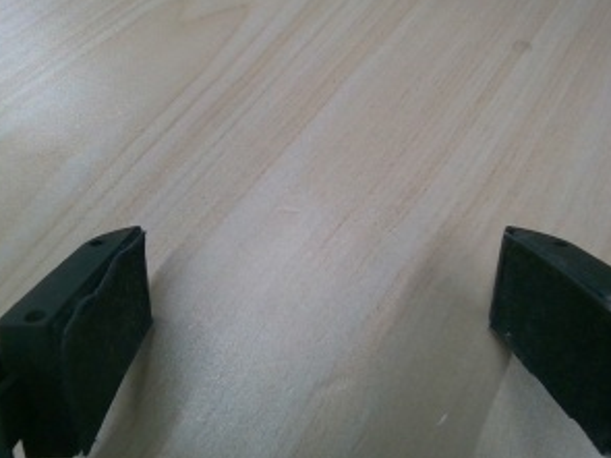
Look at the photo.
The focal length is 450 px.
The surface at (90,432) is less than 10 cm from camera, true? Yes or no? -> Yes
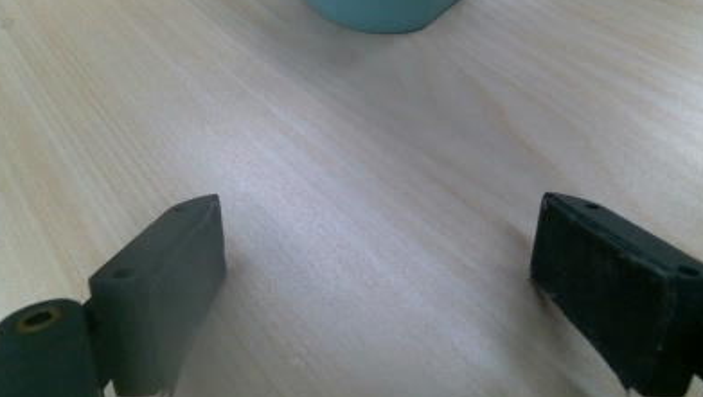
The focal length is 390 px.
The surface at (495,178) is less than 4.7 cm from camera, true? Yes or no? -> No
